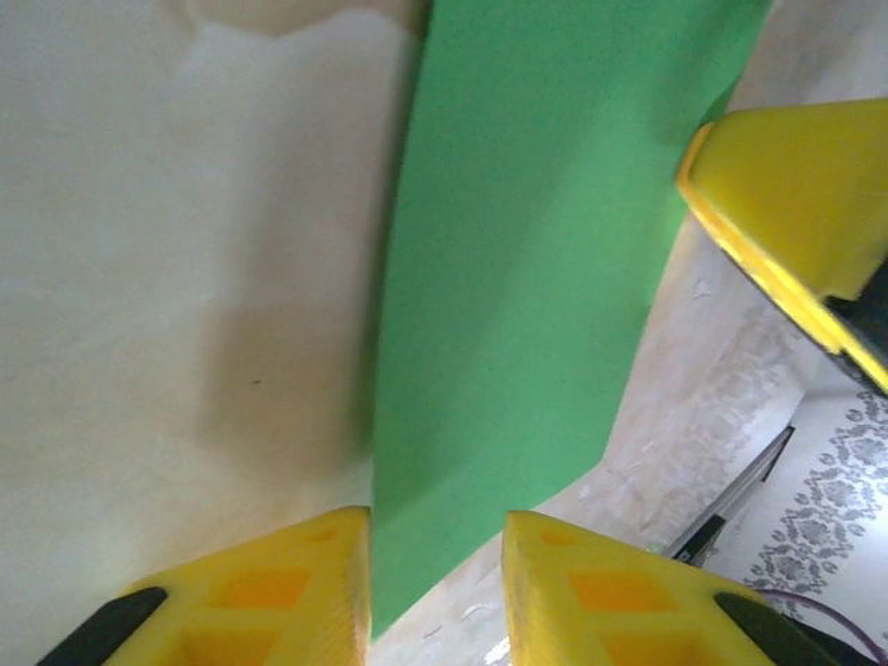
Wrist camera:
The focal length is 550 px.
<question>From the tips of the fingers, how far is it to the green paper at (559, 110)?</question>
<answer>Approx. 0.074 metres</answer>
